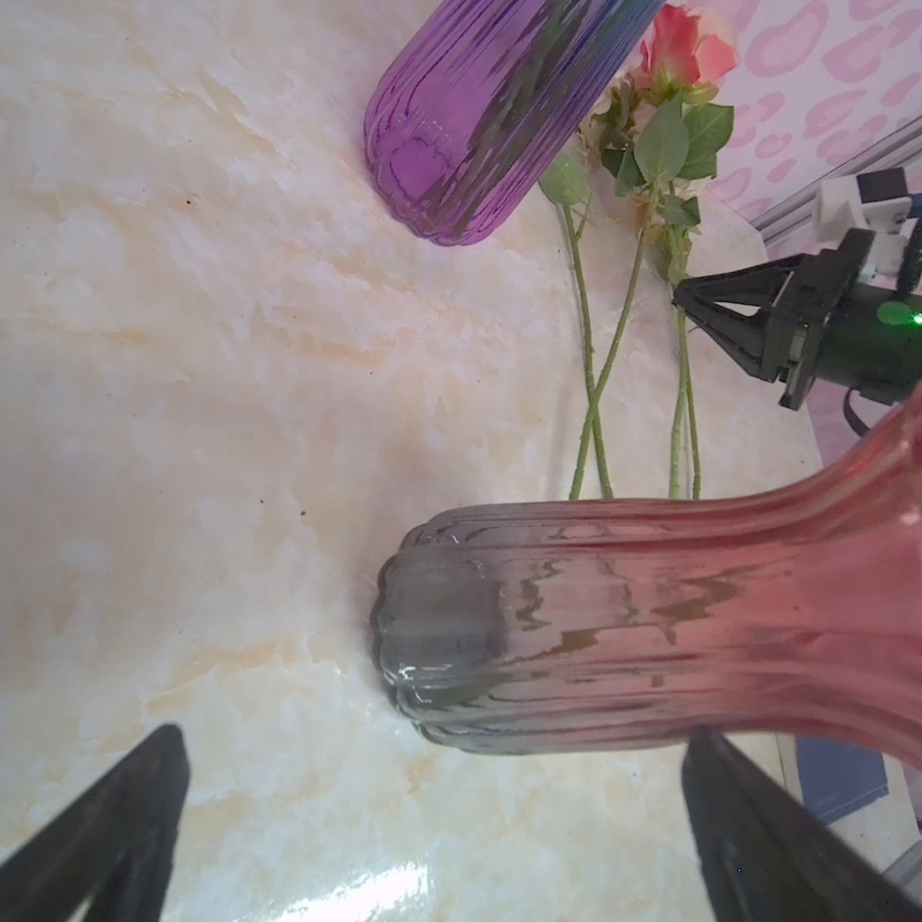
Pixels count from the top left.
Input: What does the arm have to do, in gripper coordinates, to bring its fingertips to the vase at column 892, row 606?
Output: right: 8.7 centimeters, then up: 2.2 centimeters, then forward: 1.2 centimeters
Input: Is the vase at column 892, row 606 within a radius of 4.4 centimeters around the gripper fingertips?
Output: no
